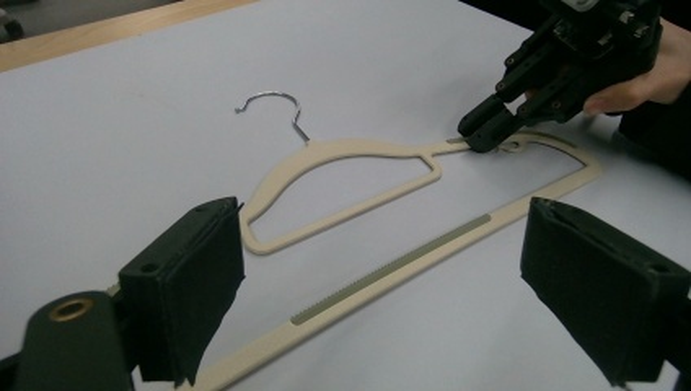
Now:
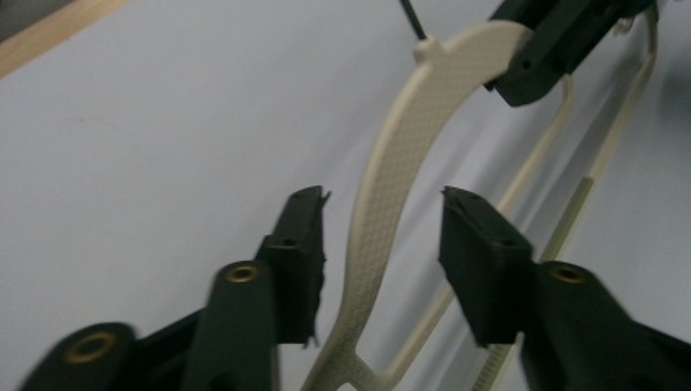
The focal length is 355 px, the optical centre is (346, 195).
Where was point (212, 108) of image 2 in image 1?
[254, 108]
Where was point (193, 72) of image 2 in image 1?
[241, 80]
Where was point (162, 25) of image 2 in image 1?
[220, 41]
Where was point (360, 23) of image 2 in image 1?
[382, 73]
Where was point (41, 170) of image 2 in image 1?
[100, 125]
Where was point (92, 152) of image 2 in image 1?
[146, 120]
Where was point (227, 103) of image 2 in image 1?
[266, 107]
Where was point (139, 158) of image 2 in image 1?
[186, 133]
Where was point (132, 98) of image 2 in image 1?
[187, 88]
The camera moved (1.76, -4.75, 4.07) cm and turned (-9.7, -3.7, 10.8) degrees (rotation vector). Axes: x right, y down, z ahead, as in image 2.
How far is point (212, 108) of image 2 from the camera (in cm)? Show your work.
In image 1: (254, 108)
Lens distortion: small
With the camera's turn undone = (254, 108) rotated by (9.7, 3.7, -10.8) degrees = (253, 61)
Shift in y = 61 - 108 = -47 px
Pixels from centre = 61 - 195 = -134 px
Depth = (focal length * move down - pixels from centre * move ahead) / shift = (355 * (-4.75) - (-134) * 4.07) / (-47) = (-1686.25 - (-545.38)) / (-47) = -1140.87 / (-47) = 24.3 cm
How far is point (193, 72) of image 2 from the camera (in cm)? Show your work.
In image 1: (241, 80)
Lens distortion: small
With the camera's turn undone = (241, 80) rotated by (9.7, 3.7, -10.8) degrees = (233, 34)
Shift in x = 233 - 193 = 40 px
Pixels from centre = 233 - 346 = -113 px
Depth = (focal length * move right - pixels from centre * move ahead) / shift = (355 * 1.76 - (-113) * 4.07) / 40 = (624.8 - (-459.91)) / 40 = 1084.71 / 40 = 27.1 cm
